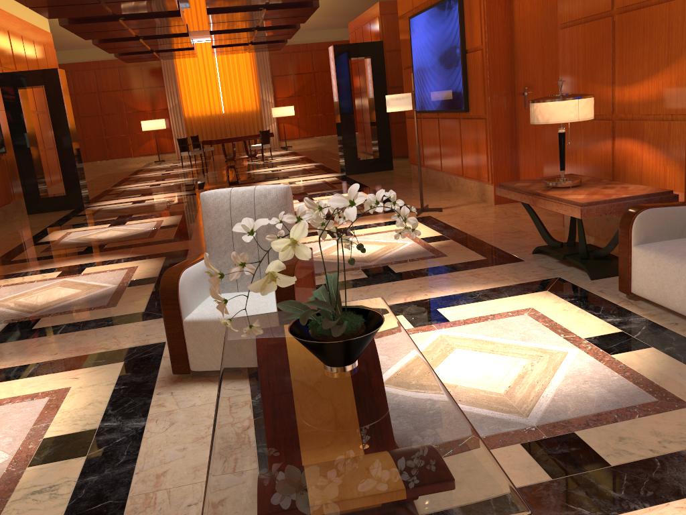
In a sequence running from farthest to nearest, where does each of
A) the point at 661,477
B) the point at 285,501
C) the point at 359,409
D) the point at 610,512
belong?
the point at 661,477 > the point at 610,512 > the point at 359,409 > the point at 285,501

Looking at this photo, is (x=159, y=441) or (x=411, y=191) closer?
(x=159, y=441)

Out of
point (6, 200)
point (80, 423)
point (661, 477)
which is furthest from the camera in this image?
point (6, 200)

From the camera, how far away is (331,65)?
11679 mm

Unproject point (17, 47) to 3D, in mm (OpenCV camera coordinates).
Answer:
(-6587, -3765, 11997)

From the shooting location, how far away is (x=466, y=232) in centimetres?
601

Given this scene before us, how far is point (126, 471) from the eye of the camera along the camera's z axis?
8.05 ft

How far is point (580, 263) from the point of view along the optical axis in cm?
431

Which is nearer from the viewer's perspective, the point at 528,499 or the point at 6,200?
the point at 528,499

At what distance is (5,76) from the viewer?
10253mm

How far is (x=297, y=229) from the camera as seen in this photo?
1875 mm

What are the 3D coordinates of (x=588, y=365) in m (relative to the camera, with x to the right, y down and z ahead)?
(1.22, 0.65, 2.96)

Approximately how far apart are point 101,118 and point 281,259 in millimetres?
21703

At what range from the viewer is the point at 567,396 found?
2.68 metres

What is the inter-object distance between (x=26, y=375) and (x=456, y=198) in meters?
5.80

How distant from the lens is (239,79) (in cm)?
2198

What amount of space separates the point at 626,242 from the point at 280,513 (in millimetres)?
3038

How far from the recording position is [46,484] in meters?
2.41

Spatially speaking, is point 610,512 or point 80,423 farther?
point 80,423

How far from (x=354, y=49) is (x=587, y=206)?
8280mm

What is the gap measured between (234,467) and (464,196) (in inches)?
271

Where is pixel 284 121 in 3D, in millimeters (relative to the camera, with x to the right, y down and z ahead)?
(-2243, -4282, 22710)

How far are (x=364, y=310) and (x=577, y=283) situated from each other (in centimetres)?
253
